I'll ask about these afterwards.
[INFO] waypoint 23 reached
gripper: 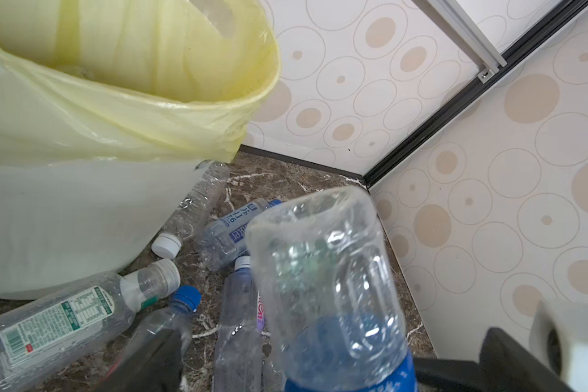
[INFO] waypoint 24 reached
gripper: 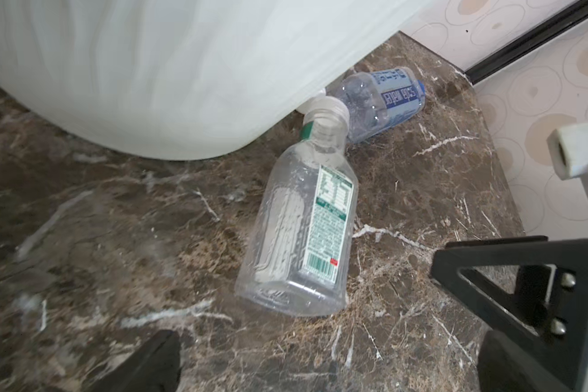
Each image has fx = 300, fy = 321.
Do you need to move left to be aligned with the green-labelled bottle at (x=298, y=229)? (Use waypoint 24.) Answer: yes
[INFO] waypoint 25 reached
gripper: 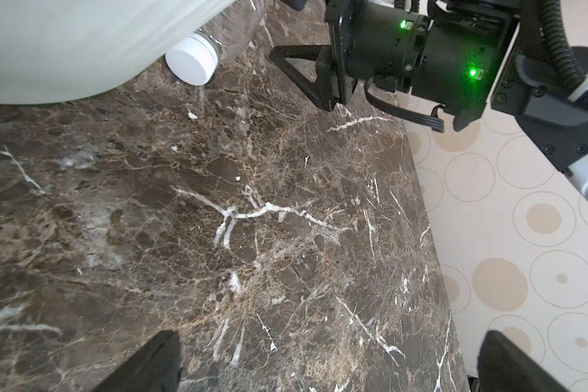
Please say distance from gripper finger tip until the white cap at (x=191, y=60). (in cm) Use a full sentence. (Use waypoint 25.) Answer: The gap from the gripper tips to the white cap at (x=191, y=60) is around 19.7cm.
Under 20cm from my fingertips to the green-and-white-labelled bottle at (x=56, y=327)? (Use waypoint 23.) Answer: no
